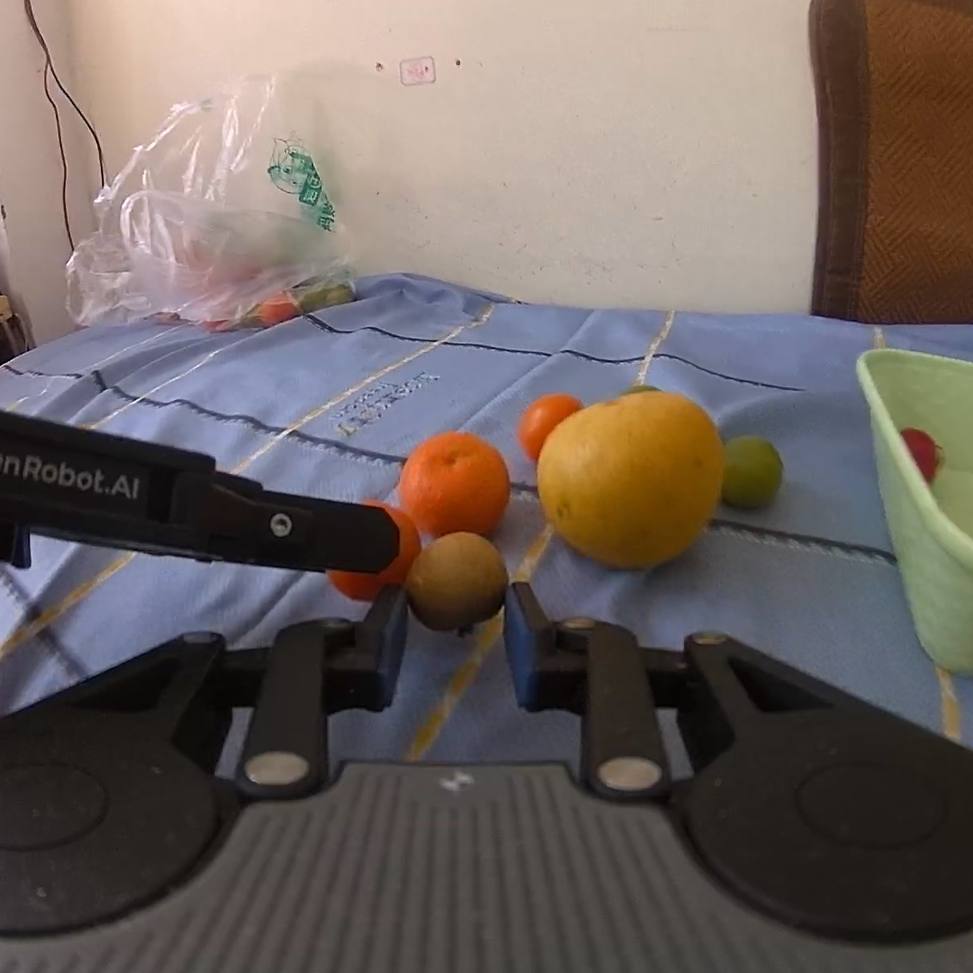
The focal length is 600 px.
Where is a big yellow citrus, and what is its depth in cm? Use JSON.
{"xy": [631, 477], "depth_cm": 16.7}
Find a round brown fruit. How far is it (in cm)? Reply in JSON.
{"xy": [459, 581], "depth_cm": 13.3}
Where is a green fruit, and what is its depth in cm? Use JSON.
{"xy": [753, 472], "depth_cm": 21.0}
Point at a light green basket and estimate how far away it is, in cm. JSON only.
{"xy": [947, 584], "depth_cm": 11.9}
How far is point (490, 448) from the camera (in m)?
0.221
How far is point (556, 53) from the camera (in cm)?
37.4
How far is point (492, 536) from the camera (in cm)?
22.2
